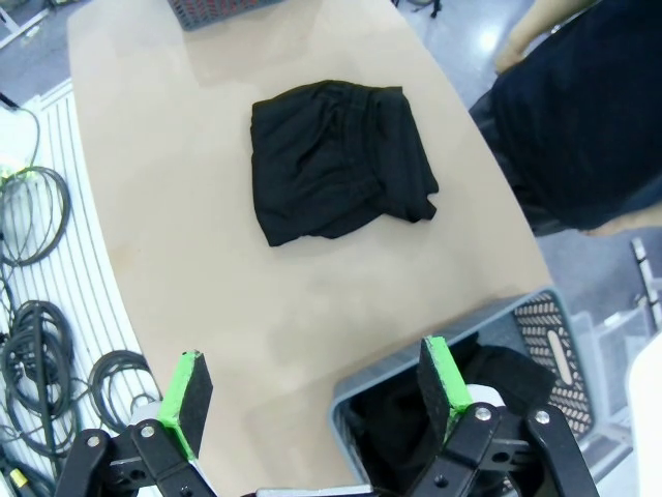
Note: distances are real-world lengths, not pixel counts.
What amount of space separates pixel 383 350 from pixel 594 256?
59.25 inches

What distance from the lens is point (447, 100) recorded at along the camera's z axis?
0.550 meters

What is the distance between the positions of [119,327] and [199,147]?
14.48 inches

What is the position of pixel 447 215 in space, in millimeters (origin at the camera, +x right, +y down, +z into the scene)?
(168, -59, 524)

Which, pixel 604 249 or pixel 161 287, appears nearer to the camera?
pixel 161 287

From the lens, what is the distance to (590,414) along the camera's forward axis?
1.246 ft

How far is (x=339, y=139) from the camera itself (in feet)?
1.626

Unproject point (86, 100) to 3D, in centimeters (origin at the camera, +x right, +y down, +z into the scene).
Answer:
(-43.0, -27.4, 52.4)

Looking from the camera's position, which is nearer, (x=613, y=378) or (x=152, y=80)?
(x=152, y=80)

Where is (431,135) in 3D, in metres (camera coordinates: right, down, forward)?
(0.154, -0.185, 0.539)

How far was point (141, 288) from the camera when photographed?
491mm

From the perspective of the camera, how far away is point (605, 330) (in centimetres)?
129.3

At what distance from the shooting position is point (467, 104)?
149.2cm

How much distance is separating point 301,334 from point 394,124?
321mm

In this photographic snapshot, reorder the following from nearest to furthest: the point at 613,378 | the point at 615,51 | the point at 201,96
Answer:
the point at 615,51 → the point at 201,96 → the point at 613,378

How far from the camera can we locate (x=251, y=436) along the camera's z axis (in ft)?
1.548

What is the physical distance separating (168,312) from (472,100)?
1536mm

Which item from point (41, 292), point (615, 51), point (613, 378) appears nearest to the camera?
point (615, 51)

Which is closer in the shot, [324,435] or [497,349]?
[497,349]

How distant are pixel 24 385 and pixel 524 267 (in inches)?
38.99

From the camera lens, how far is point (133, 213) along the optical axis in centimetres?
50.3

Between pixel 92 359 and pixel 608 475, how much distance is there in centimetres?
220.3

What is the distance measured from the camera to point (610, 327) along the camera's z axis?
4.241ft
